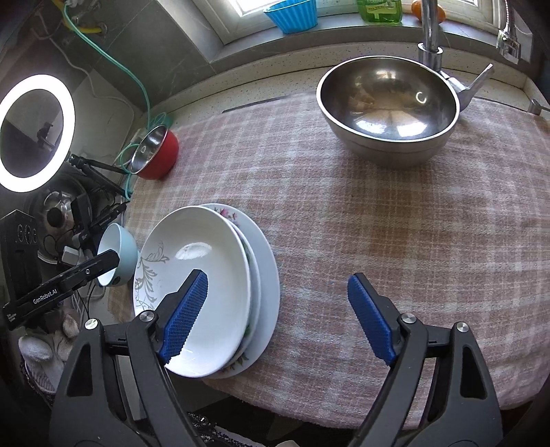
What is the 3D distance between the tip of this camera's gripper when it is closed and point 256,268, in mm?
55

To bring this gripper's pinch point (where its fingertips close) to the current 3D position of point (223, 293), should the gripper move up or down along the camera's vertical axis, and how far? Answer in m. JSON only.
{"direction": "down", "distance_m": 0.042}

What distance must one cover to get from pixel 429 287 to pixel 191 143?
425 mm

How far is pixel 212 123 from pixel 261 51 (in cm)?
20.4

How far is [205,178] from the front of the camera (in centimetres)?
30.7

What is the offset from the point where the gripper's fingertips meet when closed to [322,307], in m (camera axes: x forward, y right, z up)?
(0.054, 0.043, -0.047)

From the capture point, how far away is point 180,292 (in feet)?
0.289

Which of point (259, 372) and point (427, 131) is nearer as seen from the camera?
point (427, 131)

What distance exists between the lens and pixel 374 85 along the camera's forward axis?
19.0cm

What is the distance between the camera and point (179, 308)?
0.254 feet

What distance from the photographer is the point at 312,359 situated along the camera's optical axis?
167 mm

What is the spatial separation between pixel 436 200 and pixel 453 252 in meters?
0.056

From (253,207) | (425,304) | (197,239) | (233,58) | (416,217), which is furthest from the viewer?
(233,58)

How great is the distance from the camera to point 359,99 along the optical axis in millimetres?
196

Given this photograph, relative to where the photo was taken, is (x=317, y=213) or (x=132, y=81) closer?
(x=317, y=213)

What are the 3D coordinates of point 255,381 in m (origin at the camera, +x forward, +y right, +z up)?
(0.178, -0.022, -0.177)

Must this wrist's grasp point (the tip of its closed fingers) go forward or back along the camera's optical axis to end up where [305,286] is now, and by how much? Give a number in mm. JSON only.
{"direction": "forward", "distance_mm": 68}

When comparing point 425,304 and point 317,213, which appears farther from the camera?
point 317,213

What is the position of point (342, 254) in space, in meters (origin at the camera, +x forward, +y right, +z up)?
(0.194, 0.063, -0.035)

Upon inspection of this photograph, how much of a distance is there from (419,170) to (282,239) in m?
0.170

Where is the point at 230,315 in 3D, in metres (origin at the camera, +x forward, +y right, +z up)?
(0.192, -0.046, -0.098)

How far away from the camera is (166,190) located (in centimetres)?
34.4

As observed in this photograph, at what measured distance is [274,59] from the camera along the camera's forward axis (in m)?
0.364

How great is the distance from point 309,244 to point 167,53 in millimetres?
557

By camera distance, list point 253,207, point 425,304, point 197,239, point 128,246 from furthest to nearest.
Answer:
point 128,246 > point 253,207 > point 197,239 > point 425,304

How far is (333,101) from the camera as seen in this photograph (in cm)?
19.3

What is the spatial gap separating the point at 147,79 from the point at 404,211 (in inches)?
27.27
